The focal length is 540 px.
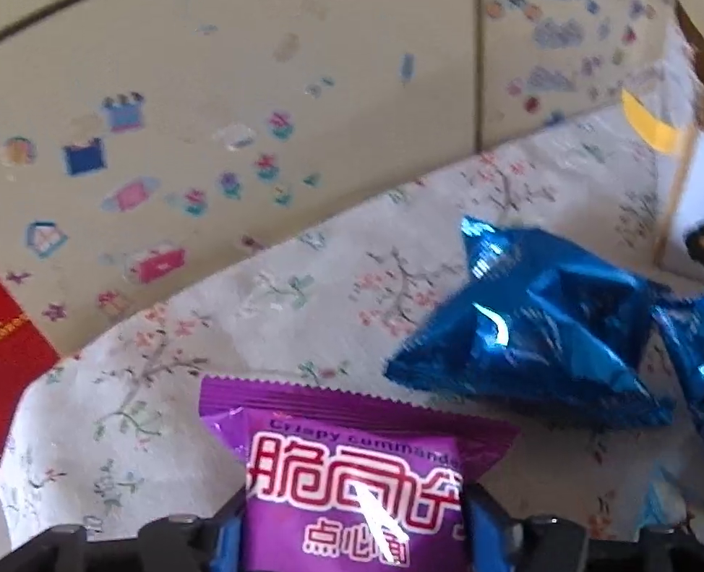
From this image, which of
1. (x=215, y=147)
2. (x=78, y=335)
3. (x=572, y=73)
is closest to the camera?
(x=215, y=147)

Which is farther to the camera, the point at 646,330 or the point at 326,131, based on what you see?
the point at 326,131

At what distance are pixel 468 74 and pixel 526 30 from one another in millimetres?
47

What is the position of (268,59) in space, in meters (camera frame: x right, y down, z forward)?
(-0.036, -0.100, 0.220)

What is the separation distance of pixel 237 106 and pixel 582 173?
7.51 inches

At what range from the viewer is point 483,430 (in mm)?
140

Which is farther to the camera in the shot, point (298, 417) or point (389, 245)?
point (389, 245)

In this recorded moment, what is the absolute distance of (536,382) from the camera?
0.16m

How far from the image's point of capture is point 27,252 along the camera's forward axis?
0.706 ft

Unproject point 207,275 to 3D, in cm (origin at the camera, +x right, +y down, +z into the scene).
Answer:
(-7.6, -0.7, 27.6)

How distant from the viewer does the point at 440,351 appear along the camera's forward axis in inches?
6.62

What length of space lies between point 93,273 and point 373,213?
0.472ft

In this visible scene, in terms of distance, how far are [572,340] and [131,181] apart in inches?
7.49

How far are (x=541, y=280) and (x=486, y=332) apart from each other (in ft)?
0.08

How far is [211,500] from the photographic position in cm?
17.6

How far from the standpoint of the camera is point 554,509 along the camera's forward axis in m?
0.16

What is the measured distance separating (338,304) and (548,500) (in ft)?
0.40

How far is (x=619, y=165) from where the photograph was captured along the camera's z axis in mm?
289

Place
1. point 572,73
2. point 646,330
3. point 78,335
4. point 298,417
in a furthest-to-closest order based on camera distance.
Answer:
point 572,73
point 78,335
point 646,330
point 298,417

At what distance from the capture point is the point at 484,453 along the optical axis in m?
0.14

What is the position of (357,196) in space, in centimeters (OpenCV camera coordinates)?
(0.3, -4.9, 29.1)

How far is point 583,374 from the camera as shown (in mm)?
152

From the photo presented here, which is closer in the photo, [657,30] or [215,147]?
[215,147]
